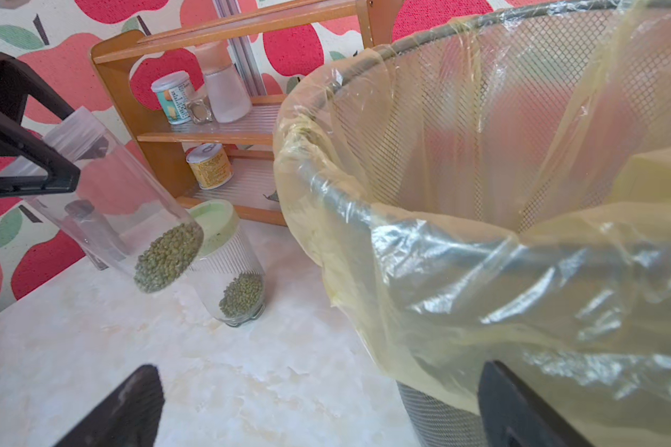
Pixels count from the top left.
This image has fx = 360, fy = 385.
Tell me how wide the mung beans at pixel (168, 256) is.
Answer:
Probably around 3.1 cm.
